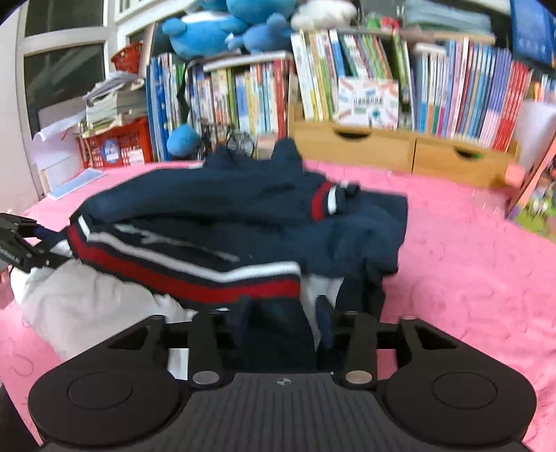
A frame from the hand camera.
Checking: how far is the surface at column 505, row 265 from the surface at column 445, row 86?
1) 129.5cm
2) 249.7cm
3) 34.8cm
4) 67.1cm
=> 3)
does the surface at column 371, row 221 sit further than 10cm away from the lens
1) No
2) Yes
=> 2)
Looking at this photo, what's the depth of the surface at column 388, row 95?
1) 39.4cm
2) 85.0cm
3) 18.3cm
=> 1)
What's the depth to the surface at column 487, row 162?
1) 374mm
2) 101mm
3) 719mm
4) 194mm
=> 1)
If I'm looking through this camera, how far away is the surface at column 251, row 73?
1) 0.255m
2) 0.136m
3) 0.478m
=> 3)
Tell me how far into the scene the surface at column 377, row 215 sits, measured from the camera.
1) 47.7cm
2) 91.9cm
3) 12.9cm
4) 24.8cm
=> 4)
